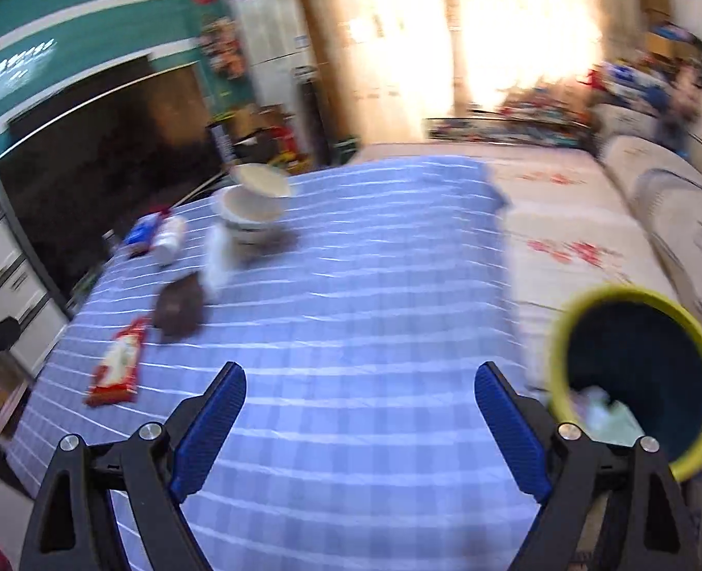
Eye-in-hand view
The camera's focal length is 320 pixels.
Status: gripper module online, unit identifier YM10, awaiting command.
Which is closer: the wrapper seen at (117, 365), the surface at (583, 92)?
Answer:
the wrapper seen at (117, 365)
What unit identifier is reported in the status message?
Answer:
The reported unit identifier is YM10.
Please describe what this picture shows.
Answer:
Between two gripper fingers with blue pads, a table with a blue cloth holds a white cup-like container, a red packet and other small items, with a yellow-rimmed bin to the right and a bright curtained window behind.
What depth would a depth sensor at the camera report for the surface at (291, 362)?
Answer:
about 24.5 centimeters
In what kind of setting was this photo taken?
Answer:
A cluttered indoor living space
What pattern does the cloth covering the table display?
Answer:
The cloth has pale, whitish lines running across a blue background.
